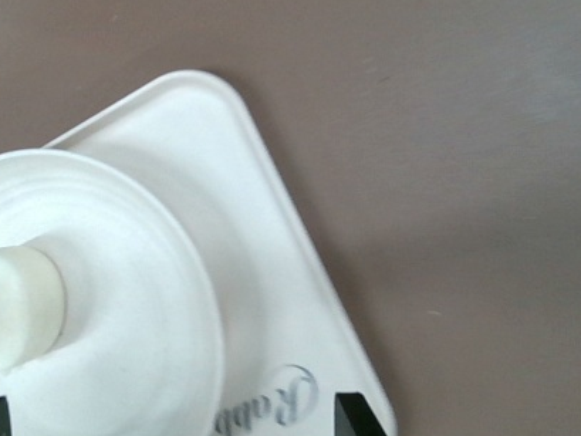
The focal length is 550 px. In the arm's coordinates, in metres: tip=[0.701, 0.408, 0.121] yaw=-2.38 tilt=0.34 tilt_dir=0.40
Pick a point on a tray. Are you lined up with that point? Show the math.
Tray: at (284, 274)
Going straight down, the gripper lands at: (257, 325)
Gap right in the picture ≈ 0.014 m
Gap up in the picture ≈ 0.025 m
Picture right, in the arm's axes = (cos(yaw), sin(yaw)) = (cos(-2.38), sin(-2.38)) = (-0.724, -0.690)
Picture up, in the arm's axes = (-sin(yaw), cos(yaw)) = (0.690, -0.724)
Move = gap right × picture right + gap up × picture up = 0.014 × (-0.724, -0.690) + 0.025 × (0.690, -0.724) = (0.007, -0.028) m
Goal = tip + move = (0.701, 0.408) + (0.007, -0.028) = (0.708, 0.380) m
Distance to move = √(0.007² + (-0.028)²) = 0.029 m
Lined up (within 0.02 m)? 0.029 ≥ 0.02, so no
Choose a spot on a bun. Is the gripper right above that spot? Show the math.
Bun: at (12, 303)
Going straight down, the gripper lands at: (257, 325)
Gap right in the picture ≈ -0.109 m
Gap up in the picture ≈ 0.014 m
Picture right, in the arm's axes = (cos(yaw), sin(yaw)) = (cos(-2.38), sin(-2.38)) = (-0.724, -0.690)
Picture up, in the arm's axes = (-sin(yaw), cos(yaw)) = (0.690, -0.724)
Move = gap right × picture right + gap up × picture up = -0.109 × (-0.724, -0.690) + 0.014 × (0.690, -0.724) = (0.089, 0.065) m
Goal = tip + move = (0.701, 0.408) + (0.089, 0.065) = (0.790, 0.473) m
Distance to move = √(0.089² + 0.065²) = 0.110 m
Lined up (within 0.02 m)? 0.110 ≥ 0.02, so no
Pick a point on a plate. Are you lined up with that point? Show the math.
Plate: at (121, 289)
Going straight down, the gripper lands at: (257, 325)
Gap right in the picture ≈ -0.073 m
Gap up in the picture ≈ 0.015 m
Picture right, in the arm's axes = (cos(yaw), sin(yaw)) = (cos(-2.38), sin(-2.38)) = (-0.724, -0.690)
Picture up, in the arm's axes = (-sin(yaw), cos(yaw)) = (0.690, -0.724)
Move = gap right × picture right + gap up × picture up = -0.073 × (-0.724, -0.690) + 0.015 × (0.690, -0.724) = (0.063, 0.040) m
Goal = tip + move = (0.701, 0.408) + (0.063, 0.040) = (0.764, 0.448) m
Distance to move = √(0.063² + 0.040²) = 0.075 m
Lined up (within 0.02 m)? 0.075 ≥ 0.02, so no
